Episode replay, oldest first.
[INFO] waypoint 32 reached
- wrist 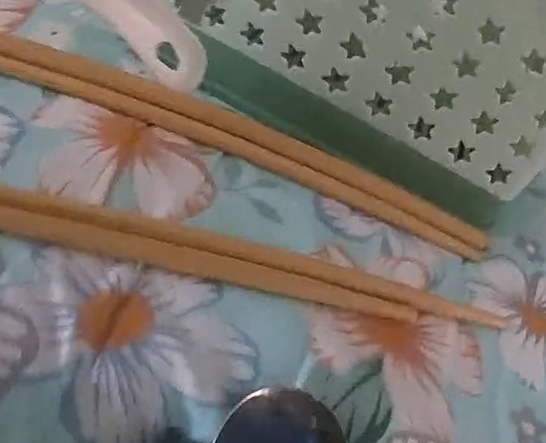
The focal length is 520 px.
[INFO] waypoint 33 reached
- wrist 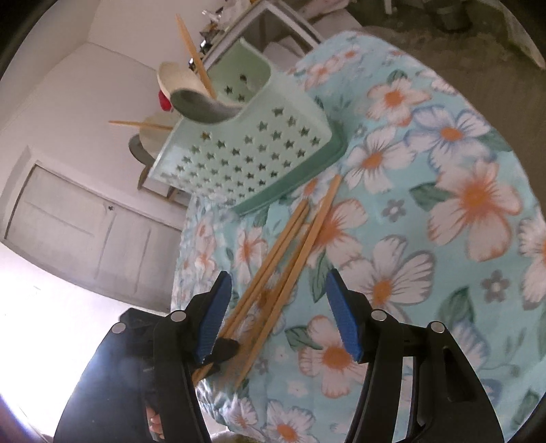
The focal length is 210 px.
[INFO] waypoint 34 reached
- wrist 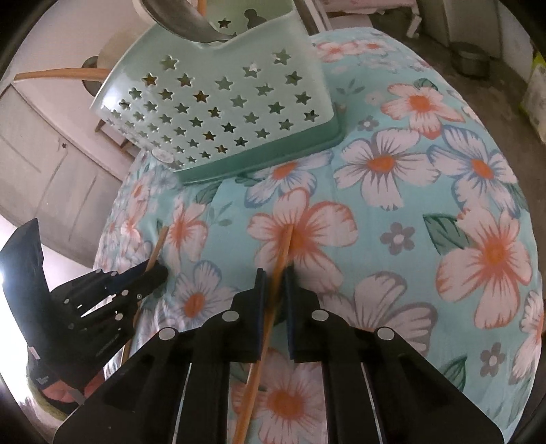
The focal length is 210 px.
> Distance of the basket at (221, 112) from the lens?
Maybe 4.9 inches.
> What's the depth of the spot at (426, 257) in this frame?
The camera is 3.4 inches from the spot at (426, 257).
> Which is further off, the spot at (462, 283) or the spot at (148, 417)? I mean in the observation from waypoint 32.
It would be the spot at (462, 283).
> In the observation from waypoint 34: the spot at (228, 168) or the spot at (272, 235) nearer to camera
The spot at (272, 235) is the nearer one.
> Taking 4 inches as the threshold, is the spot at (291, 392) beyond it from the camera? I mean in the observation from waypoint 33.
Yes
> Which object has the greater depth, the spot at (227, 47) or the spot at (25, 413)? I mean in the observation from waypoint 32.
The spot at (227, 47) is the farther one.
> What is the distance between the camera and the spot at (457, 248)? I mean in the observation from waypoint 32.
Roughly 8.5 inches from the viewpoint.
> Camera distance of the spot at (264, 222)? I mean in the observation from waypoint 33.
The depth is 9.5 inches.
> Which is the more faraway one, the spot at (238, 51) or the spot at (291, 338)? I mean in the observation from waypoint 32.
My answer is the spot at (238, 51).
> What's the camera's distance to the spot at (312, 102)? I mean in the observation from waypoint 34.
Its depth is about 4.8 inches.
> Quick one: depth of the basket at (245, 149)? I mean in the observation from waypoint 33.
The depth is 7.2 inches.
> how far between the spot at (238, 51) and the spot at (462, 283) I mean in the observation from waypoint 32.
Estimated: 5.2 inches.
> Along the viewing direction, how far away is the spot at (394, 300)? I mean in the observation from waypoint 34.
Looks like 3.3 inches.
